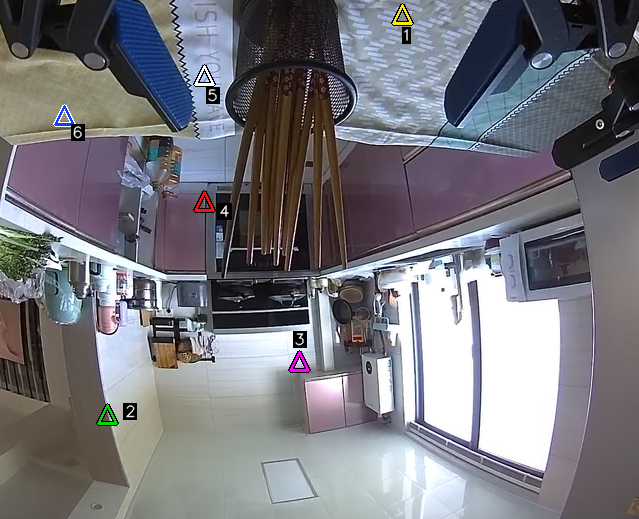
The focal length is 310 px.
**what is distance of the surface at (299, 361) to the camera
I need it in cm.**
291.2 centimeters

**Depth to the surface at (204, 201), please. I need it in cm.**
231.9 centimeters

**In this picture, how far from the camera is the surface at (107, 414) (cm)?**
134.5 centimeters

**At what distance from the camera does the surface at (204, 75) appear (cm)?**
25.3 centimeters

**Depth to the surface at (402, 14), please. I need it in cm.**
19.2 centimeters

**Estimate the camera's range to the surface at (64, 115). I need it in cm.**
25.2 centimeters

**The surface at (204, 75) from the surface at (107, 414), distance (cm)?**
193.0 centimeters

